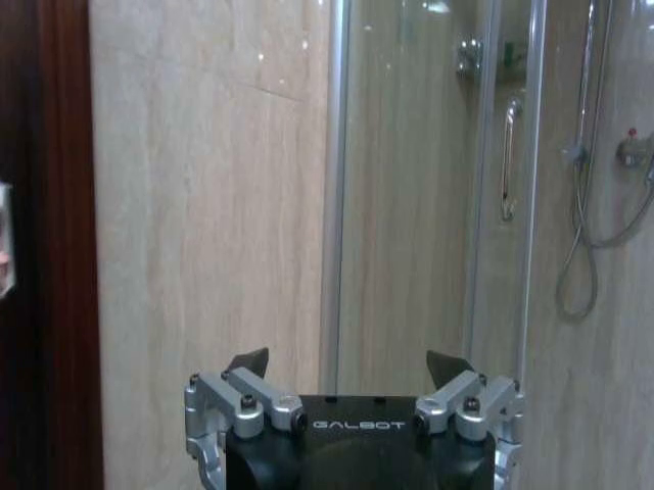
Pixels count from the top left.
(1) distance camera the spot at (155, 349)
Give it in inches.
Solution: 23.6 inches
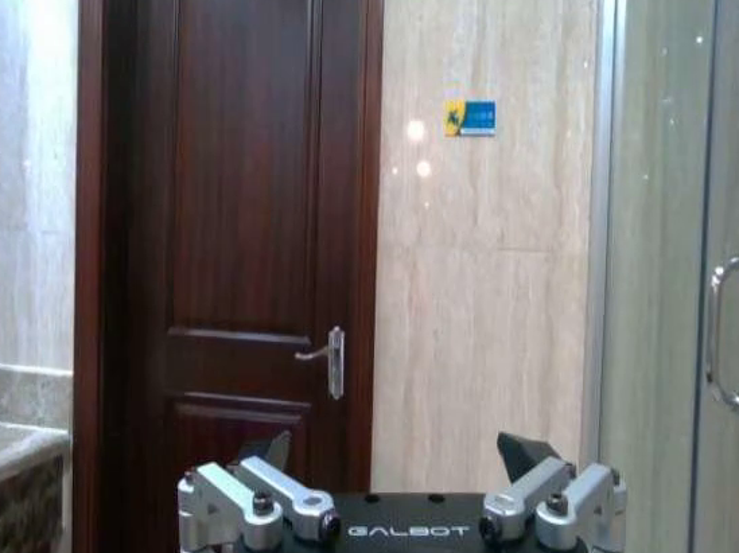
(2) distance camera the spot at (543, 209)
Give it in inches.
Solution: 42.0 inches
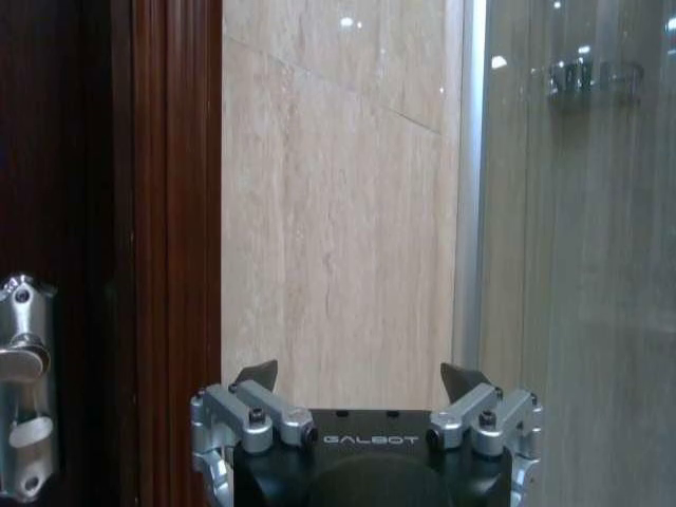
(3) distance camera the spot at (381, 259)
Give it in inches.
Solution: 18.9 inches
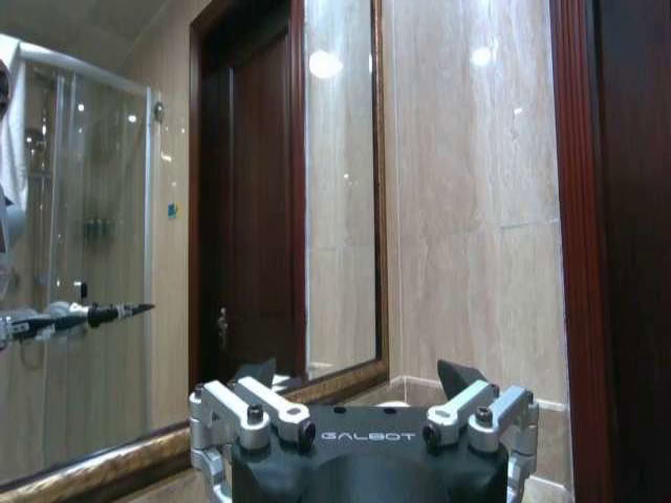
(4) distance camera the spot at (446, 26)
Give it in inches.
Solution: 34.9 inches
